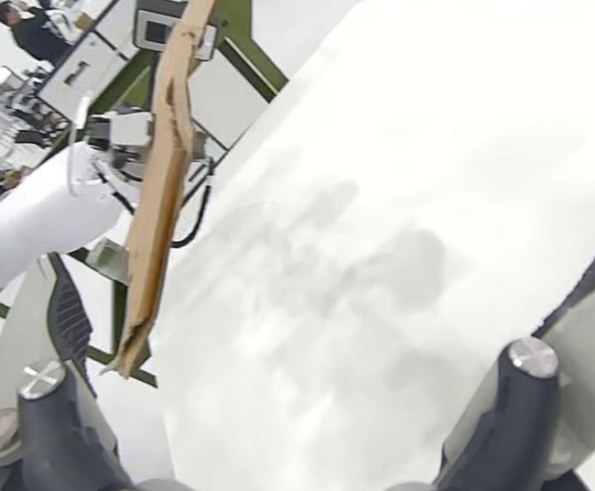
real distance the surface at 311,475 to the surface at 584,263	9.6 inches.
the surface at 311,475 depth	13.2 inches.
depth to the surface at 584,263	10.6 inches.
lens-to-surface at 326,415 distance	13.9 inches.
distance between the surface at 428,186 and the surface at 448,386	7.1 inches.
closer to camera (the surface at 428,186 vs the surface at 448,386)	The surface at 448,386.
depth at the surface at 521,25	16.3 inches.
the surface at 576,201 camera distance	11.5 inches.
